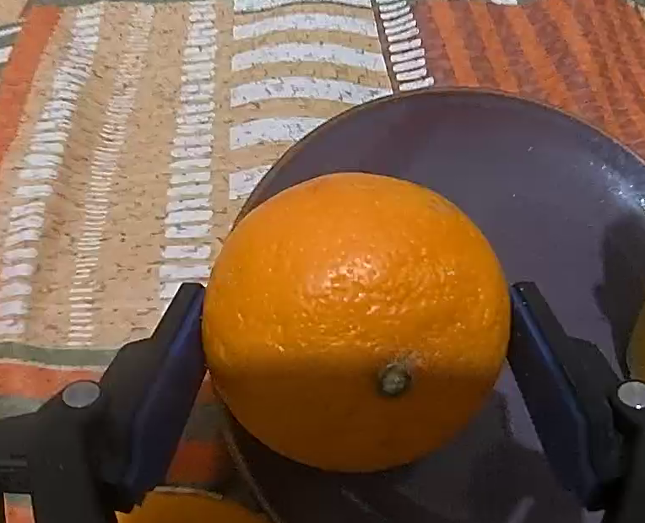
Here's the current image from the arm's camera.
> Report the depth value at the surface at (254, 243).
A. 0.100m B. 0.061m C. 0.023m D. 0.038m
A. 0.100m
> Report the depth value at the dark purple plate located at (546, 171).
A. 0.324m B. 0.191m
B. 0.191m
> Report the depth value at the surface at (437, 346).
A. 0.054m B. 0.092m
B. 0.092m
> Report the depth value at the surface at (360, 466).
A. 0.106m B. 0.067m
A. 0.106m
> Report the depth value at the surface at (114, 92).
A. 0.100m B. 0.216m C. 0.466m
B. 0.216m
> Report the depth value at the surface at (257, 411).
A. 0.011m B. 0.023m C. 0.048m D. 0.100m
D. 0.100m
